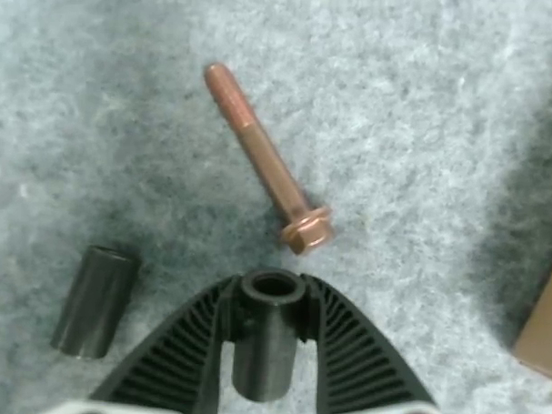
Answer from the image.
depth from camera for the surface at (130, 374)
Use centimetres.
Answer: 8 cm
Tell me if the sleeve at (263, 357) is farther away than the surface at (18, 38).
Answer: No
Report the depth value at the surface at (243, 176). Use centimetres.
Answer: 14 cm
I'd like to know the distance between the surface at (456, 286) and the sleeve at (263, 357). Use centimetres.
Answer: 7 cm
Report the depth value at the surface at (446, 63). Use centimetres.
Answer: 15 cm
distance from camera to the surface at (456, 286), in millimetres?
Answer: 133 mm
